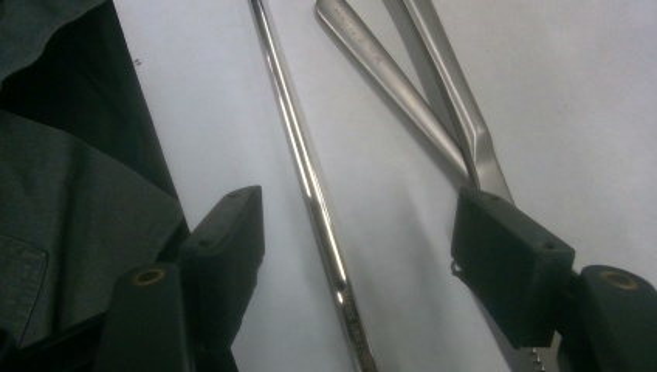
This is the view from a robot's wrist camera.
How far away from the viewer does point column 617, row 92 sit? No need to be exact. 13 centimetres
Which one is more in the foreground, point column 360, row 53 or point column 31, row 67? Point column 360, row 53
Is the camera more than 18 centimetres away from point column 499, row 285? No
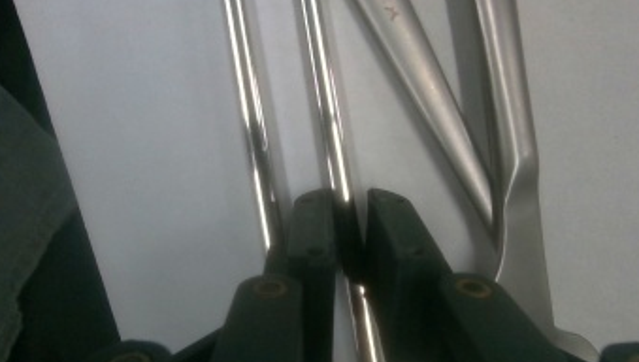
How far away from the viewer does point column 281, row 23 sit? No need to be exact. 10 centimetres
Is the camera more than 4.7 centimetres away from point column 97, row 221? Yes
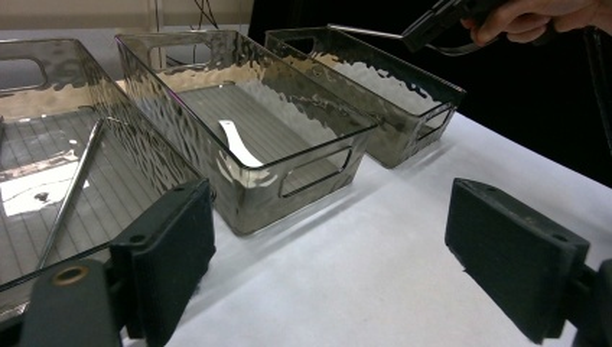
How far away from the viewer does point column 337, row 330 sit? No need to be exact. 22 centimetres
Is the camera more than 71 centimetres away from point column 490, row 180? No
